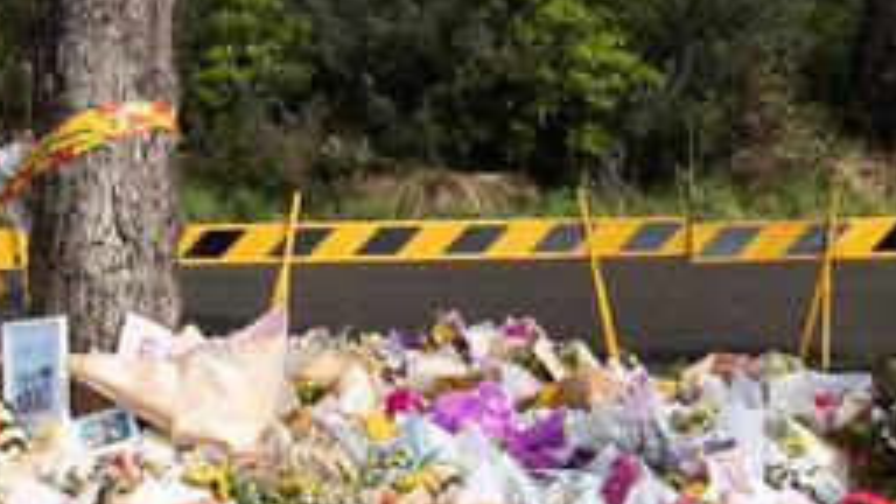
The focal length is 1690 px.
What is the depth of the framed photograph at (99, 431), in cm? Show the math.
Edges: (70, 439), (139, 422)
Actual span ≈ 23.7 cm
Apparent span = √((139 - 70)² + (439 - 422)²) = 71 px
Depth = focal length · actual span / apparent span = 1690 · 23.7 / 71 = 564.1 cm
